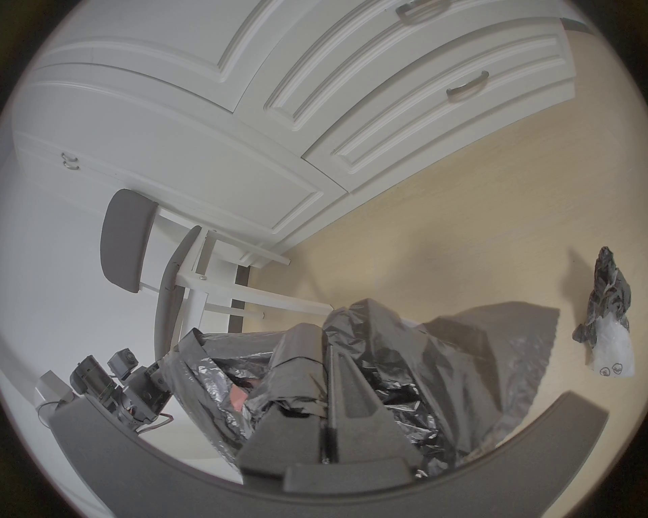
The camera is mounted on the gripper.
How far does point 473,303 lie from the point of view of this shot? Reply in plain English. -> The range from the camera to point 473,303 is 259 mm.
Guess how far point 409,183 is from the lens. Reply in plain English. -> Along the camera's viewing axis, point 409,183 is 440 mm out.
Where along the depth axis is point 205,116, counting from the camera? Reply in plain English. -> From the viewpoint of this photo, point 205,116 is 264 mm away.
